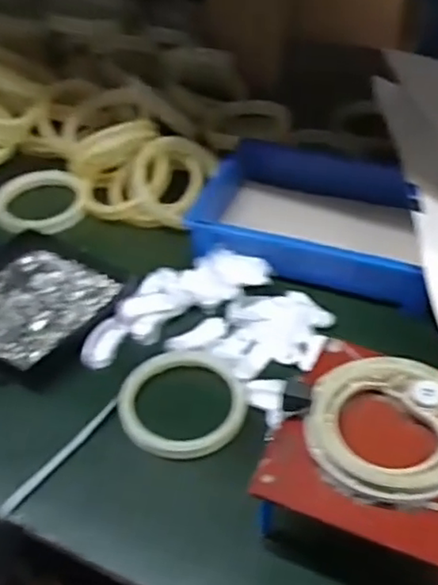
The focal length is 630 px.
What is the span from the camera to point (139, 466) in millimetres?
593

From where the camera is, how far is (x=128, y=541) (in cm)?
53.4

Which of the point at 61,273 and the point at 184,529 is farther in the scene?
the point at 61,273

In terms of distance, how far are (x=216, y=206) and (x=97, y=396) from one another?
11.92 inches

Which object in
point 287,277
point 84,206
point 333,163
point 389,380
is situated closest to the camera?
point 389,380

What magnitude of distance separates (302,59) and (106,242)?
18.24 inches

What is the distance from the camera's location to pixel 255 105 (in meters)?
0.991

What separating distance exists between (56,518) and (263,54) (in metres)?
0.829

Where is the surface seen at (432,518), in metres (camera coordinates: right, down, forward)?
(0.158, 0.167, 0.446)

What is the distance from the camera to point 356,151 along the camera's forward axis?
3.260ft

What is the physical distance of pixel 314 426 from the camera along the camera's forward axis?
19.41 inches

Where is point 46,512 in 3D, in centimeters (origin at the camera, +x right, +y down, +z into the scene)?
(-15.7, 19.9, 55.0)

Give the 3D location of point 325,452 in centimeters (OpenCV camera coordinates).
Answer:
(8.2, 12.2, 47.2)

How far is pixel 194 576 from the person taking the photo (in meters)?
0.513

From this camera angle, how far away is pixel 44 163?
100.2 cm

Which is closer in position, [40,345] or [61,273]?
[40,345]

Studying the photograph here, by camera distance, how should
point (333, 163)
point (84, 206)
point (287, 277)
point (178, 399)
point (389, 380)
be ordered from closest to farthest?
point (389, 380), point (178, 399), point (287, 277), point (84, 206), point (333, 163)

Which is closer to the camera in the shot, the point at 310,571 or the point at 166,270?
the point at 310,571

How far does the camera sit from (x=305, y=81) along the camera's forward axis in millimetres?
1093

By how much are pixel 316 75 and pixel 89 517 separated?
809mm

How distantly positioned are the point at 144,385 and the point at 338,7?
157.9cm

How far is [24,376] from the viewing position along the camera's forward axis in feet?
2.203

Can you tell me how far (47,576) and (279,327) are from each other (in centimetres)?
55.3
